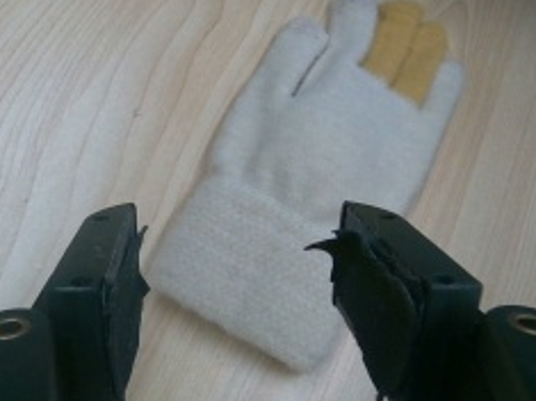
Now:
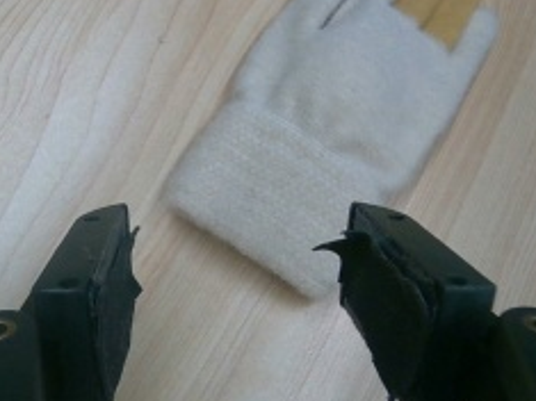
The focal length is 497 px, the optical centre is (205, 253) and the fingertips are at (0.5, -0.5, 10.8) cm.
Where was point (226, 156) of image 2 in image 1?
[207, 234]
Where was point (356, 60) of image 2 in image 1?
[329, 129]
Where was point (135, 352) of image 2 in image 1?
out of view
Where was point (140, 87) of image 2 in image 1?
[117, 164]
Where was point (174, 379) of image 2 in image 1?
out of view
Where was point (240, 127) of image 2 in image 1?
[220, 204]
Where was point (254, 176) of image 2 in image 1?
[236, 253]
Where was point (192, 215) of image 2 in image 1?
[177, 297]
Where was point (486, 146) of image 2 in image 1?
[462, 197]
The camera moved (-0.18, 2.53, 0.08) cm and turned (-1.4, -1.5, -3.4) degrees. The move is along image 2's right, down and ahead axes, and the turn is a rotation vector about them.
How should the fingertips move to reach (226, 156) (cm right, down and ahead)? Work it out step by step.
In image 1: (207, 234)
Lens distortion: small
With the camera's turn undone = (207, 234) rotated by (1.4, 1.5, 3.4) degrees = (222, 222)
Disparity in y = 222 - 156 = 66 px
Pixels from centre = 222 - 253 = -31 px
Depth = (focal length * move down - pixels from centre * move ahead) / disparity = (497 * 2.53 - (-31) * 0.08) / 66 = (1257.41 - (-2.48)) / 66 = 1259.89 / 66 = 19.1 cm
Right of the camera = (x - centre x) * depth / focal length = (226 - 205) * 19.1 / 497 = 0.8 cm
Down from the camera = (y - centre y) * depth / focal length = (156 - 253) * 19.1 / 497 = -3.7 cm
From the fingertips = (right, down, depth) - fingertips = (0.8, -3.7, 19.1) - (0.5, -0.5, 10.8) = (0.3, -3.2, 8.3) cm
Between the fingers? no
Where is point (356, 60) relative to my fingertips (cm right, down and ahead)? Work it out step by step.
In image 1: (329, 129)
Lens distortion: small
With the camera's turn undone = (329, 129) rotated by (1.4, 1.5, 3.4) degrees = (351, 123)
Disparity in y = 123 - 60 = 63 px
Pixels from centre = 123 - 253 = -130 px
Depth = (focal length * move down - pixels from centre * move ahead) / disparity = (497 * 2.53 - (-130) * 0.08) / 63 = (1257.41 - (-10.4)) / 63 = 1267.81 / 63 = 20.1 cm
Right of the camera = (x - centre x) * depth / focal length = (356 - 205) * 20.1 / 497 = 6.1 cm
Down from the camera = (y - centre y) * depth / focal length = (60 - 253) * 20.1 / 497 = -7.8 cm
From the fingertips = (right, down, depth) - fingertips = (6.1, -7.8, 20.1) - (0.5, -0.5, 10.8) = (5.6, -7.3, 9.3) cm
Between the fingers? no
